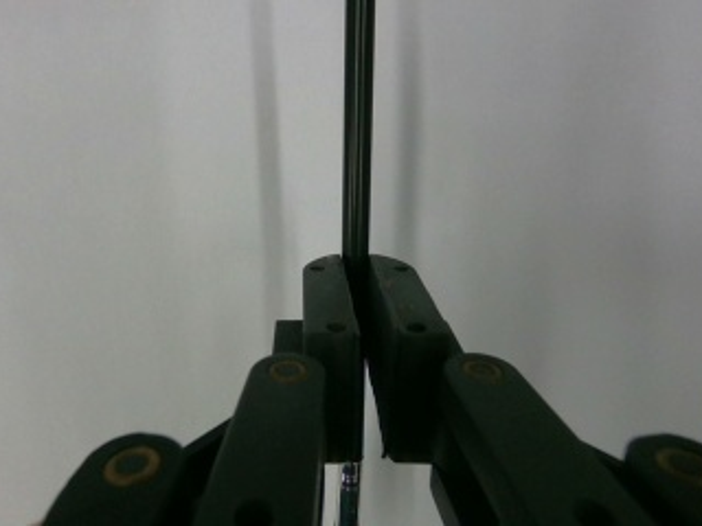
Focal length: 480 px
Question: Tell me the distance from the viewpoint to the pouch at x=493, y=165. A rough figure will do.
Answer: No pouch in view, so I can't say.

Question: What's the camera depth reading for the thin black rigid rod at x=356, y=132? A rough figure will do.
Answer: 0.09 m

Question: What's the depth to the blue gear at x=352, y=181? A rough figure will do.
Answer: The camera can't see the blue gear from here.

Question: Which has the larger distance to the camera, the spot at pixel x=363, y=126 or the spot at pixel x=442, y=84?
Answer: The spot at pixel x=442, y=84

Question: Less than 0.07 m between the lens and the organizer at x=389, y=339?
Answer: I can't see the organizer here.

